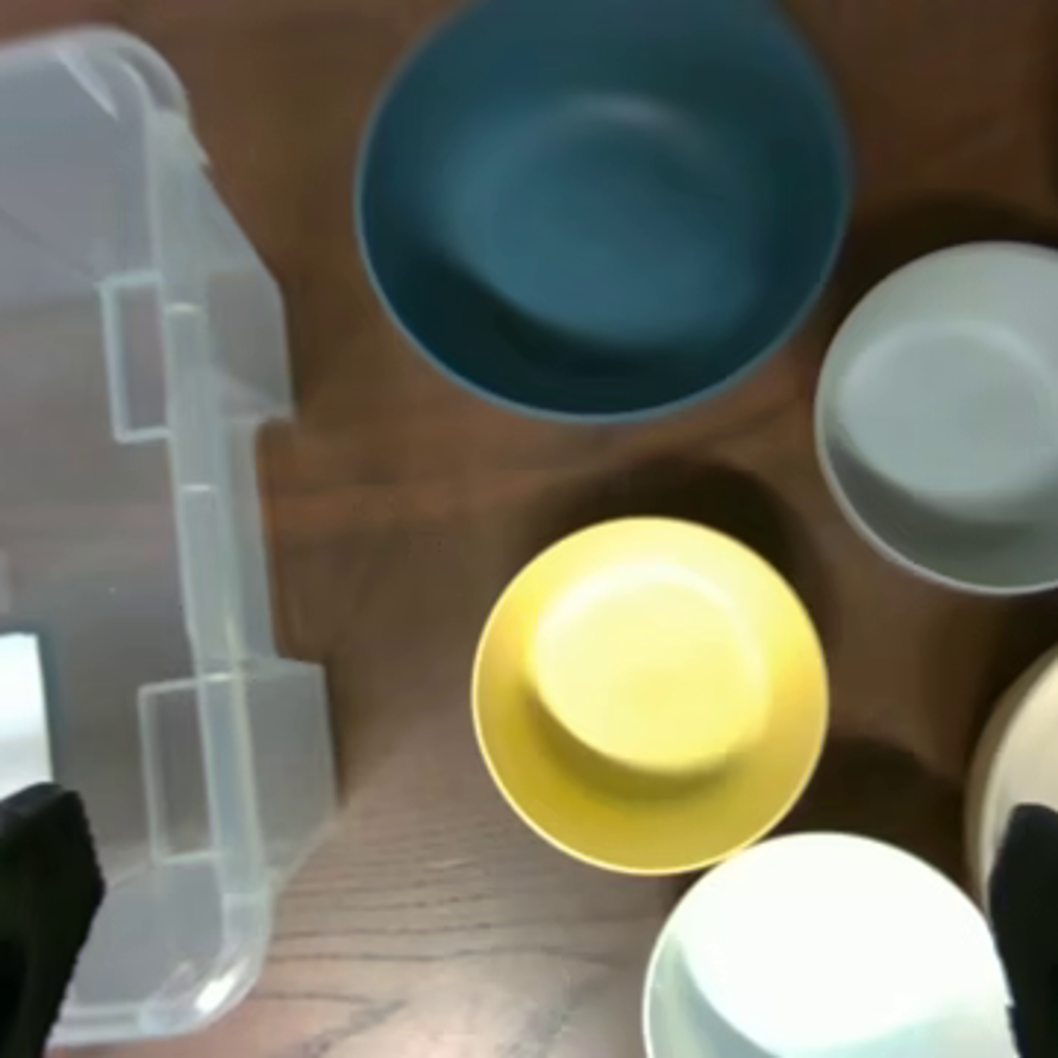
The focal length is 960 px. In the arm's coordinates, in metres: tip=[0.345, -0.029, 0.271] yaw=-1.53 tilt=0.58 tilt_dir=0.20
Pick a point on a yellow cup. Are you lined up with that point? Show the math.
Yellow cup: at (650, 700)
Where the gripper would land: (606, 720)
Offset right in the image ≈ 0.017 m
Offset up in the image ≈ 0.008 m
Image right, in the arm's axes = (cos(yaw), sin(yaw)) = (cos(-1.53), sin(-1.53)) = (0.041, -0.999)
Image up, in the arm's axes = (-sin(yaw), cos(yaw)) = (0.999, 0.041)
Move = offset right * image right + offset up * image up = 0.017 * (0.041, -0.999) + 0.008 * (0.999, 0.041) = (0.009, -0.017) m
Target = tip + move = (0.345, -0.029) + (0.009, -0.017) = (0.354, -0.046) m
Distance to move = sqrt(0.009^2 + (-0.017)^2) = 0.019 m
Lined up (within 0.02 m)? 0.019 < 0.02, so yes
